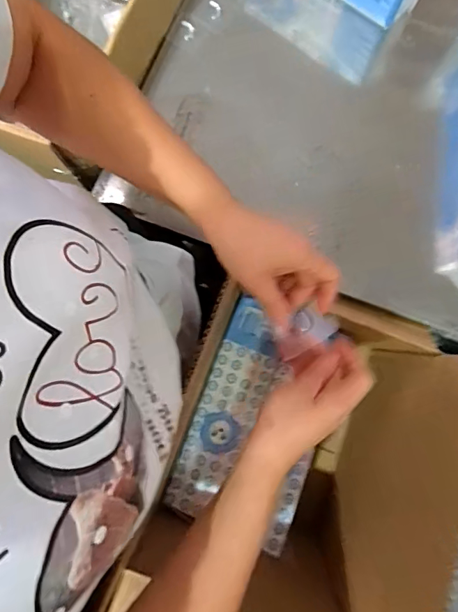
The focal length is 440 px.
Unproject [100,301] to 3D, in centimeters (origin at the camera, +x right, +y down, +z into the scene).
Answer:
(-6.8, -0.6, 24.0)

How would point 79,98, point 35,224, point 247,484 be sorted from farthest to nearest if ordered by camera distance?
point 247,484 > point 79,98 > point 35,224

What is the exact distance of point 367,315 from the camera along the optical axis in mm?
537

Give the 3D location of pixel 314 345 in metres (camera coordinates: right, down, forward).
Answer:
(0.084, 0.033, 0.435)

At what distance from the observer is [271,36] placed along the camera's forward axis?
58.3 centimetres

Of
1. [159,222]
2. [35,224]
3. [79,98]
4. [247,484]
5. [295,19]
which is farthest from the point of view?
[295,19]

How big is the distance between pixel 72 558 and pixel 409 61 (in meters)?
0.761

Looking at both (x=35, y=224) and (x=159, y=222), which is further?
(x=159, y=222)

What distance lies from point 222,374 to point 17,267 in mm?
511

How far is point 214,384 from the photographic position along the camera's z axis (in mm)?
694

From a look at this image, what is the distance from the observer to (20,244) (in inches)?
8.13

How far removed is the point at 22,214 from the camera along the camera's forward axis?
0.211 m

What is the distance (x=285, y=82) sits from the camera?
1.835 ft

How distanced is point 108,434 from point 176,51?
560mm

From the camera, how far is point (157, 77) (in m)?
0.590

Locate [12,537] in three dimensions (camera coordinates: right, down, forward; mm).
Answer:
(-90, 93, 209)

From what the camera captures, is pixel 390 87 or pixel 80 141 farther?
pixel 390 87

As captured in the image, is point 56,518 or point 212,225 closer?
point 56,518

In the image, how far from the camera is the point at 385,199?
2.530 ft

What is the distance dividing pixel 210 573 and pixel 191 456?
0.325 metres

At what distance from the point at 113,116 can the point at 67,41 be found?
2.56 inches

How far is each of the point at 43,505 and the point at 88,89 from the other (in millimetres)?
270

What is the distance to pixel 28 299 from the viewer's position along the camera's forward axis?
0.207 m
